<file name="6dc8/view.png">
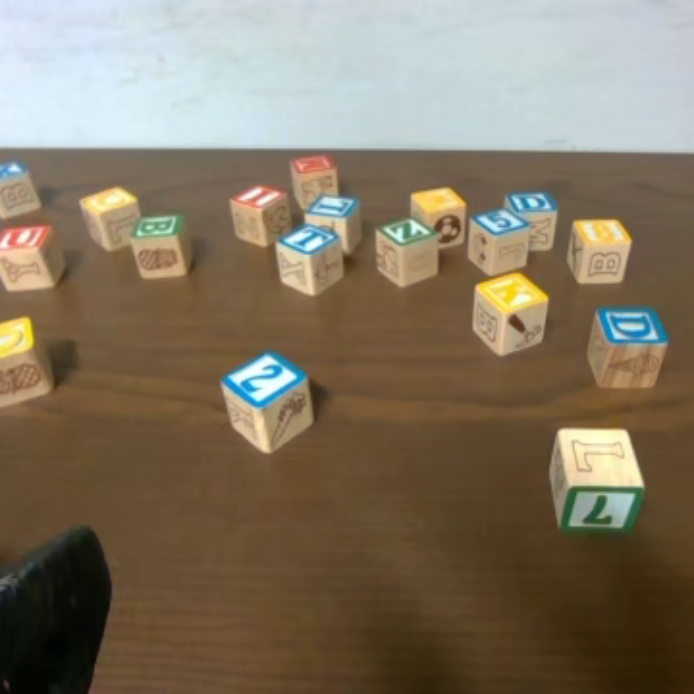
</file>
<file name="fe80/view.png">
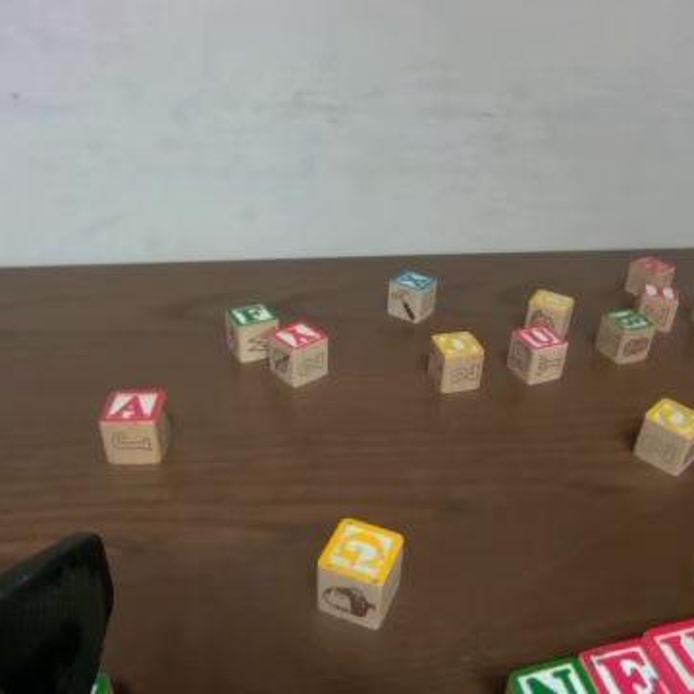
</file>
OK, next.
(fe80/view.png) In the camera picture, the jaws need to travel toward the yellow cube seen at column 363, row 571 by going down.
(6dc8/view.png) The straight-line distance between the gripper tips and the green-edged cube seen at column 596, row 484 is 6.4 inches.
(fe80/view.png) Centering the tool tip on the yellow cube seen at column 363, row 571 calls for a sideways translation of 0.6 inches left.
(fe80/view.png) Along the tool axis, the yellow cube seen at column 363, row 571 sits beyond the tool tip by 4.9 inches.
